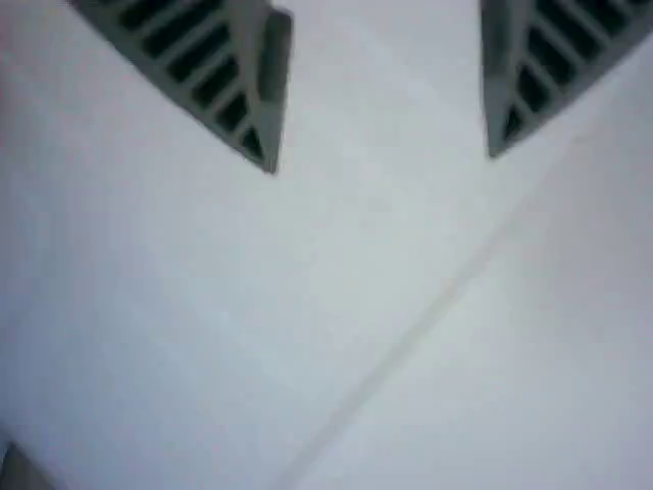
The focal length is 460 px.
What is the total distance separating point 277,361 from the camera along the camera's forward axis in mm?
164

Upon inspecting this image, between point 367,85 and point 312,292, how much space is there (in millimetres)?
94

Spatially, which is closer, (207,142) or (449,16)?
(207,142)

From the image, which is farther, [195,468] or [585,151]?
[585,151]

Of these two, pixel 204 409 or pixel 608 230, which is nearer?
pixel 204 409

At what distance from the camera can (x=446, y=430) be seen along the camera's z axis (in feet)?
0.622

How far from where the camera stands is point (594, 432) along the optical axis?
0.745ft

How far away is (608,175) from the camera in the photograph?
264 mm

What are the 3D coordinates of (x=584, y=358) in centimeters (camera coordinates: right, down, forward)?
(13.4, 6.0, 23.3)

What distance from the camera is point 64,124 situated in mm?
147

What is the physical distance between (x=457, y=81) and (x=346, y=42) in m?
0.061

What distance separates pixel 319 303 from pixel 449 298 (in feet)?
0.206

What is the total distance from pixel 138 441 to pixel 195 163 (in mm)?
91

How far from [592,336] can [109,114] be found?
24.3 centimetres

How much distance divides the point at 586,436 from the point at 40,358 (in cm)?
23.6

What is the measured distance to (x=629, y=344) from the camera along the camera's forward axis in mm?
249

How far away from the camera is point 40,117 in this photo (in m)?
0.145

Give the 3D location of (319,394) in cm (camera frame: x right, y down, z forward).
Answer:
(0.2, 5.6, 16.9)

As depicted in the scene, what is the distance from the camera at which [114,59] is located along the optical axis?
15.7cm

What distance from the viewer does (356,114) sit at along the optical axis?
0.647 feet

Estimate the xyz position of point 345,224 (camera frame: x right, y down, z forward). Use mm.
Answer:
(12, -6, 186)
